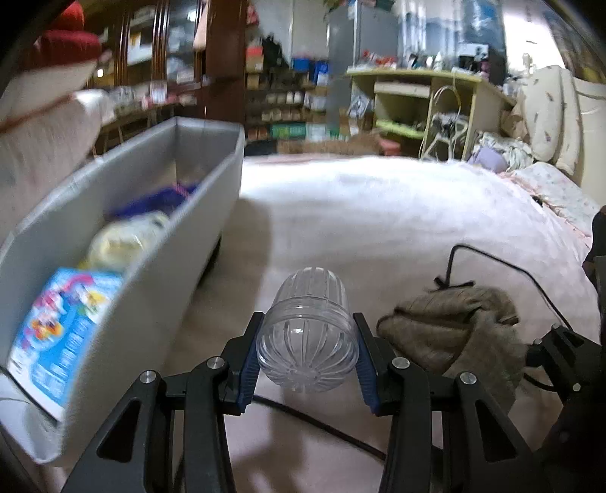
(1) depth of pixel x=354, y=265 relative to pixel x=223, y=197, how much more
Report lengths in m. Reply in plain English.
Solution: By about 0.030 meters.
(2) Looking at this photo, is pixel x=318, y=173 farther from the camera than pixel x=187, y=242? Yes or no?
Solution: Yes
(3) Distance of pixel x=211, y=111 from the lens, in m? Reply in plain English.
Solution: Around 1.558 meters.
(4) Please compare pixel x=324, y=301 and pixel x=347, y=272 and say which is nearer to the camera. Reply in plain English.
Solution: pixel x=324, y=301
(5) Length of the straight line joining pixel x=223, y=197 and pixel x=318, y=173, in m? Reply in plain English.
Solution: Around 0.235 meters, point to point.
(6) Work out how far pixel x=347, y=272 is from pixel x=187, y=242. Report lengths in m. Reply in plain English.
Solution: Just about 0.132 meters.
